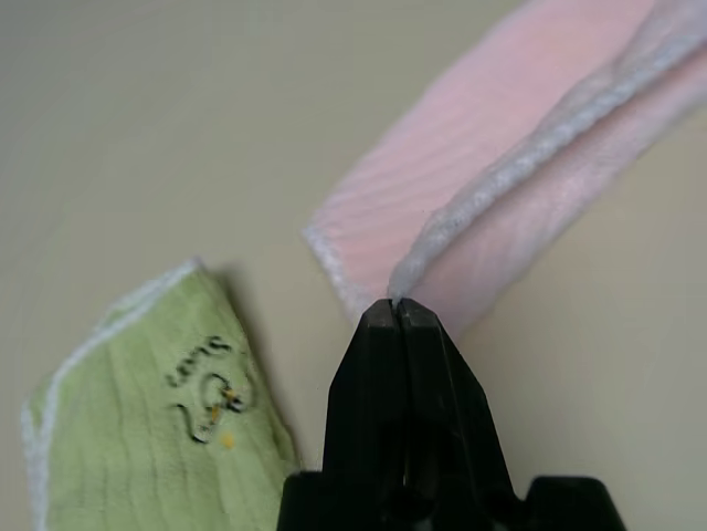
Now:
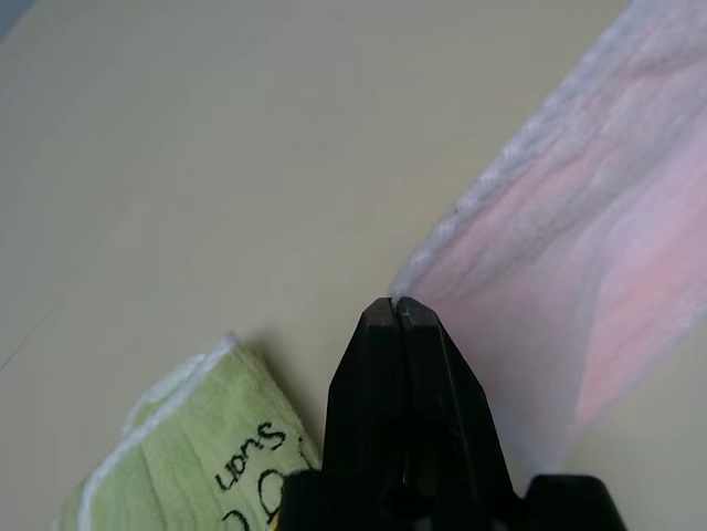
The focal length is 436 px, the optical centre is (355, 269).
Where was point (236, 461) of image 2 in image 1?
[187, 364]
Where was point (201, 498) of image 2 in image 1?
[153, 390]
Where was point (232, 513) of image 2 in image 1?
[177, 406]
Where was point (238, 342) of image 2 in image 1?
[202, 266]
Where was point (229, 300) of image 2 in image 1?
[202, 233]
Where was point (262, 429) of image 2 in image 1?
[212, 341]
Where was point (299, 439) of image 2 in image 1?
[243, 353]
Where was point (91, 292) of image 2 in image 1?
[77, 211]
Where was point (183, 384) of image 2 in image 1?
[150, 295]
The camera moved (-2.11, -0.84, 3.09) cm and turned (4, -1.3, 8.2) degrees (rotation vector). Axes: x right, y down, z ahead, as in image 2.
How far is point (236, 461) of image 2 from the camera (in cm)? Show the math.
Same point in image 1: (187, 364)
Lens distortion: small
Without the rotation = (187, 364) rotated by (-4, 1.3, -8.2) degrees = (213, 418)
Parallax in y = 418 - 461 = -43 px
Pixels from centre = 418 - 269 = 149 px
Depth = (focal length · move down - pixels from centre · move ahead) / parallax = (436 · (-0.84) - 149 · 3.09) / (-43) = (-366.24 - 460.41) / (-43) = -826.65 / (-43) = 19.2 cm
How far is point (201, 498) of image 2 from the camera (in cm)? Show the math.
Same point in image 1: (153, 390)
Lens distortion: small
Without the rotation = (153, 390) rotated by (-4, 1.3, -8.2) degrees = (182, 450)
Parallax in y = 450 - 498 = -48 px
Pixels from centre = 450 - 269 = 181 px
Depth = (focal length · move down - pixels from centre · move ahead) / parallax = (436 · (-0.84) - 181 · 3.09) / (-48) = (-366.24 - 559.29) / (-48) = -925.53 / (-48) = 19.3 cm
